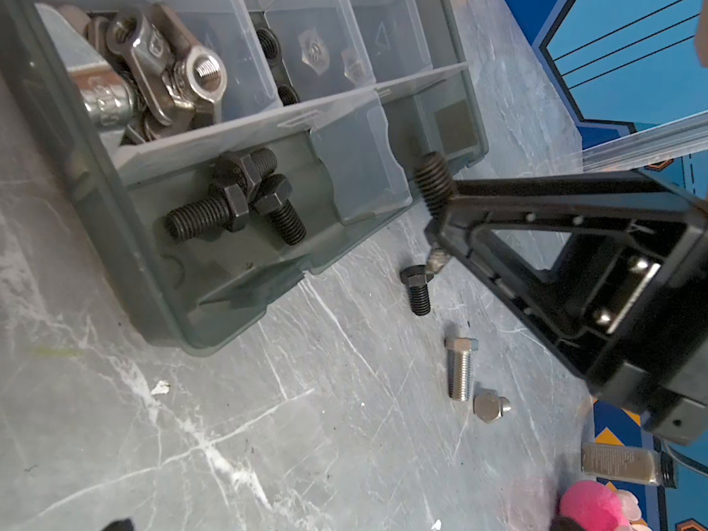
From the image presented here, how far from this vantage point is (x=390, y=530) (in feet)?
0.919

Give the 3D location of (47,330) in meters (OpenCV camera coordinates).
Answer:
(-0.115, 0.023, 0.155)

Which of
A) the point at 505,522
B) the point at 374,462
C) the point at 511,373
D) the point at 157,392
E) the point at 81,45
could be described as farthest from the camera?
the point at 511,373

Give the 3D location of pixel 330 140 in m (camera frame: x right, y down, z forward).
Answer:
(-0.015, -0.069, 0.263)

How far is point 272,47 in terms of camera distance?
0.246 m

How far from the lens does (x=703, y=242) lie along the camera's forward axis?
0.140 meters

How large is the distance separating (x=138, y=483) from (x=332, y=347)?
0.416 ft

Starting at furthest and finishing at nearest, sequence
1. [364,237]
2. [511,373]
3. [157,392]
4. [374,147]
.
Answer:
[511,373] > [374,147] > [364,237] > [157,392]

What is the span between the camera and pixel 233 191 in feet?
0.650

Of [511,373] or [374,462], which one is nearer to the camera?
[374,462]

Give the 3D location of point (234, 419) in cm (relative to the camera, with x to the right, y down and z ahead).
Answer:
(-6.0, 7.3, 20.6)

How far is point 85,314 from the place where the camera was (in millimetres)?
165

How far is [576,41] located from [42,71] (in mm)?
697

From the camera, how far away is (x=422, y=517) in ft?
1.008

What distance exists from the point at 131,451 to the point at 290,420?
84 millimetres

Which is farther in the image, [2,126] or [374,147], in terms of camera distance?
[374,147]

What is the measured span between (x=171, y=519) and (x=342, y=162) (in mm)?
198

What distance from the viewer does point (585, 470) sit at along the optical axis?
0.594 m

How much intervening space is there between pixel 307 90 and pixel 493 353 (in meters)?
0.303

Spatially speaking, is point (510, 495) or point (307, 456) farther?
point (510, 495)

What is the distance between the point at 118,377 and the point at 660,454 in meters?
0.660

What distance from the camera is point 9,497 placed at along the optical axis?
0.454ft

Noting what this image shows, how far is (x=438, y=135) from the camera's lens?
0.376 m
